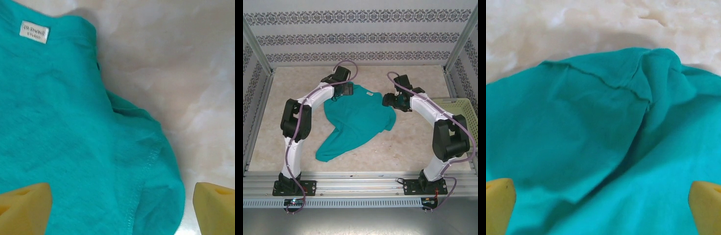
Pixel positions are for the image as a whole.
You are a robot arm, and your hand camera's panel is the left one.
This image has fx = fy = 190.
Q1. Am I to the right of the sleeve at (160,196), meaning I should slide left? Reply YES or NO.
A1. NO

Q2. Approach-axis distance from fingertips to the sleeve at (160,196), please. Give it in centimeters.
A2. 5 centimeters

